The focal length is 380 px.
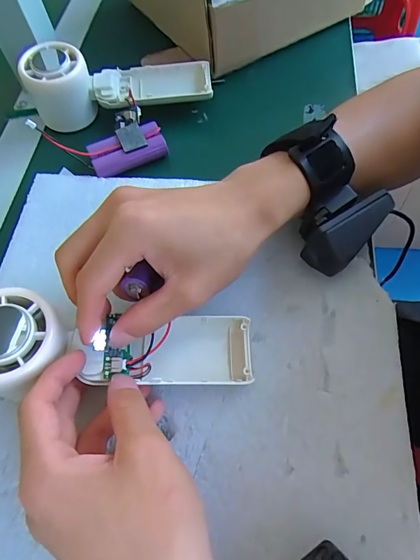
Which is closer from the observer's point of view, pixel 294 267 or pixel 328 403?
pixel 328 403

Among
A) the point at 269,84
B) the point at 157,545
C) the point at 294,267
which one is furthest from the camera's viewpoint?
the point at 269,84

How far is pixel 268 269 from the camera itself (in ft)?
0.891

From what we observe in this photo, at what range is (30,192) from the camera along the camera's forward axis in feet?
1.033

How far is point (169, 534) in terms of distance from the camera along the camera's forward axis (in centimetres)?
14.8

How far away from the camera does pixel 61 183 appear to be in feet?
1.045

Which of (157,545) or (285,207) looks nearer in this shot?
(157,545)

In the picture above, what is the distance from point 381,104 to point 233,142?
0.554 feet

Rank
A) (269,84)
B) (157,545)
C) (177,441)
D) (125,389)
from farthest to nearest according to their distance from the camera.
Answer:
(269,84)
(177,441)
(125,389)
(157,545)

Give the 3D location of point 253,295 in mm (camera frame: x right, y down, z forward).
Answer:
(30, 11, 262)

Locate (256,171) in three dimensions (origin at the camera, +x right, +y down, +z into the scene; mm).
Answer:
(28, -66, 232)

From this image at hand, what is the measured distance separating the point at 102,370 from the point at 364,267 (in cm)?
18.8

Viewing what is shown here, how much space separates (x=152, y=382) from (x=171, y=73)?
296 millimetres

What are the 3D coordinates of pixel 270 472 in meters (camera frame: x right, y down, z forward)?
(0.034, 0.108, 0.212)

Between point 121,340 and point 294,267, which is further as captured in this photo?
point 294,267

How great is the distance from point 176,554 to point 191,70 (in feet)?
1.229

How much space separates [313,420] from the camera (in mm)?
221

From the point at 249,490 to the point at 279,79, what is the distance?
16.00 inches

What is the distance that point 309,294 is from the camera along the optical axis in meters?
0.260

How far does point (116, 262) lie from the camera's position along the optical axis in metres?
0.188

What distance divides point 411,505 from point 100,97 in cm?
37.9

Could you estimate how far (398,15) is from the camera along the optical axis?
1.428 metres

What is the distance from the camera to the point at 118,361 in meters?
0.217
